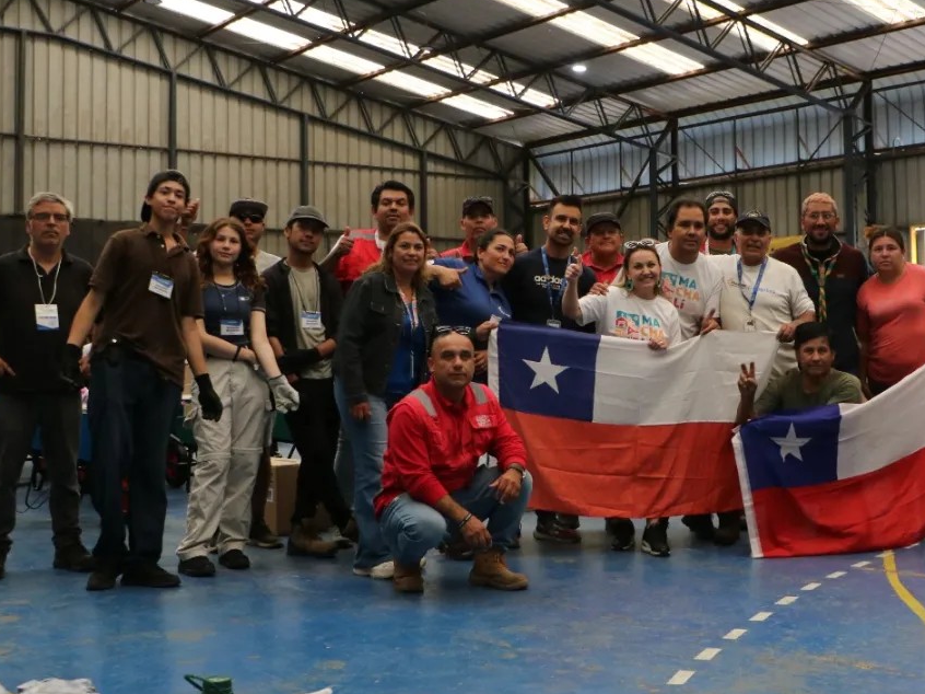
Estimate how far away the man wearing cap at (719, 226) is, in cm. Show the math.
Opposite edges: (721, 190), (721, 255)
Physical span ≈ 38.5 cm
Span in pixels = 255 − 190 = 65 px
Focal length ≈ 1200 px
Depth = focal length × physical span / span in pixels = 1200 × 38.5 / 65 = 710.8 cm
